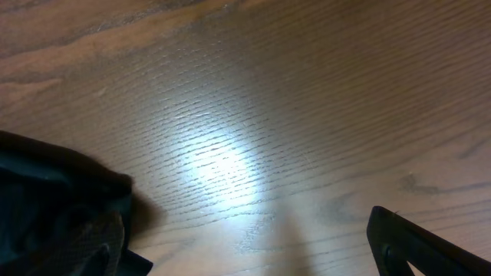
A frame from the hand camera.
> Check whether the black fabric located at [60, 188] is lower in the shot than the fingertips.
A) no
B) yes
A)
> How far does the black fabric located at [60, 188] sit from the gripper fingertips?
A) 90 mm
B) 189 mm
B)
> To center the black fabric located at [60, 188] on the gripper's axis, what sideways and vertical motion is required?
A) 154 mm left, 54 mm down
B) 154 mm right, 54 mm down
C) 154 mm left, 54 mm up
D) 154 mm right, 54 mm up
A)
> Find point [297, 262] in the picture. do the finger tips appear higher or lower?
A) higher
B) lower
A)
